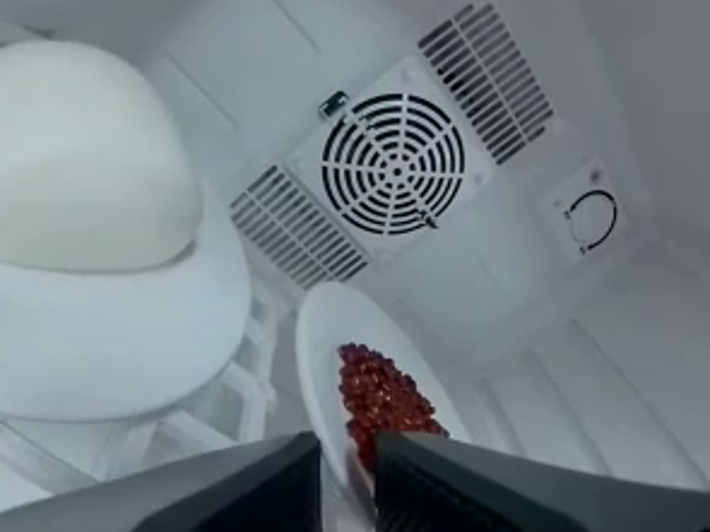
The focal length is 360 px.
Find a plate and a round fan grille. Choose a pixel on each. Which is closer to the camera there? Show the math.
Plate: pixel (15, 343), depth ≈ 6.5 cm
Round fan grille: pixel (391, 167), depth ≈ 18.9 cm
Compare the depths: 6.5 < 18.9
Closer to the camera: plate
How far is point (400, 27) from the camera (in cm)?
16.6
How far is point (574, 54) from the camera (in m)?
0.173
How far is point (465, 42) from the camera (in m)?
0.171
